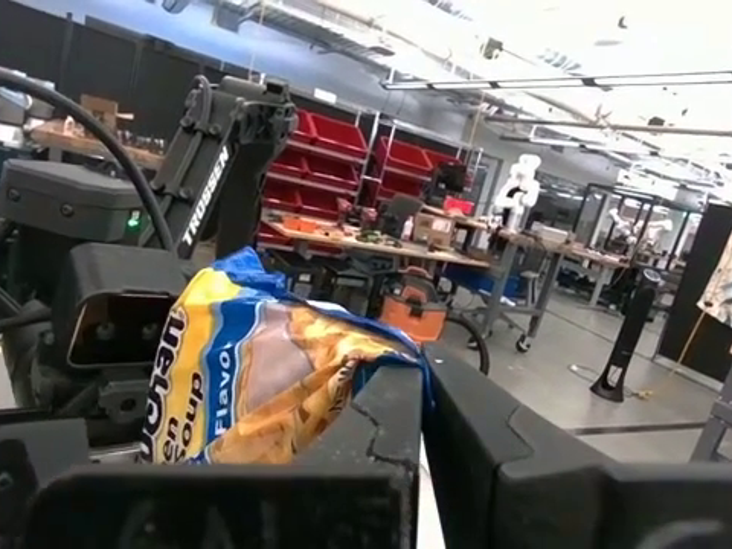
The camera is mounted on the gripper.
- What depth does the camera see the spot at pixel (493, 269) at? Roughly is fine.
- 13 feet
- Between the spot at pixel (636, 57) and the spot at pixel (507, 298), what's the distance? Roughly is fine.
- 9 feet
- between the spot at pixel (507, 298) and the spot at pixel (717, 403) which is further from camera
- The spot at pixel (507, 298)
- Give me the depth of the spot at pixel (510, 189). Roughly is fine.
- 12 feet
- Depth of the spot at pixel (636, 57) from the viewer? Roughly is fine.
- 15 feet
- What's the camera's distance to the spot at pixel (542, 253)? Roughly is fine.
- 14 feet
